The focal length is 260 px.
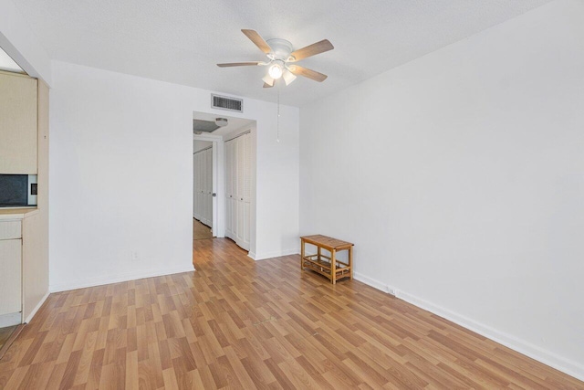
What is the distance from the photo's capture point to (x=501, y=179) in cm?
215

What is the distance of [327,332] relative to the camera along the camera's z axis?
226 centimetres

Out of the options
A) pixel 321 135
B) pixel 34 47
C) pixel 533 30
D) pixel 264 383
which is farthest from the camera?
pixel 321 135

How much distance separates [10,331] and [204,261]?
2.22 meters

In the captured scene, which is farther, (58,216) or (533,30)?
(58,216)

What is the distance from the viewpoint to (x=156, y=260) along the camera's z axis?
3529mm

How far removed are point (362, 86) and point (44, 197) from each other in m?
3.93

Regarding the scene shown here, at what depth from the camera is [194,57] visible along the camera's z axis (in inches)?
110

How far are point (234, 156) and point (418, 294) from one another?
4.07 meters

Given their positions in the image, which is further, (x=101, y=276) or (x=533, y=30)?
(x=101, y=276)

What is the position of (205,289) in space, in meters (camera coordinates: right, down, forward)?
(-1.04, 1.13, 3.12)

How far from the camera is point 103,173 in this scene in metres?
3.19

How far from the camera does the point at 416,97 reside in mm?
2787

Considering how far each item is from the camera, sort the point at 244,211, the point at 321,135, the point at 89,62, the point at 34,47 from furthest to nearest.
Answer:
the point at 244,211 > the point at 321,135 > the point at 89,62 > the point at 34,47

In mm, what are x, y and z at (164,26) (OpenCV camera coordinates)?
(-1106, -1467, 2252)

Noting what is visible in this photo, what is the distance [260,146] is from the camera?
4.34 meters

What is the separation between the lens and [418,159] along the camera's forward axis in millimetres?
2773

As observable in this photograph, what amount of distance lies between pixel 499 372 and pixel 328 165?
9.54 feet

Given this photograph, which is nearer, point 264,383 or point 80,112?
point 264,383

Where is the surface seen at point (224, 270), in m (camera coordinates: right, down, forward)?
(-0.97, 1.10, 3.77)

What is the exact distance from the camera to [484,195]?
2258mm

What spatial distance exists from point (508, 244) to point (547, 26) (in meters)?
1.66

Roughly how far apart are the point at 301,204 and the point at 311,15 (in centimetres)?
305
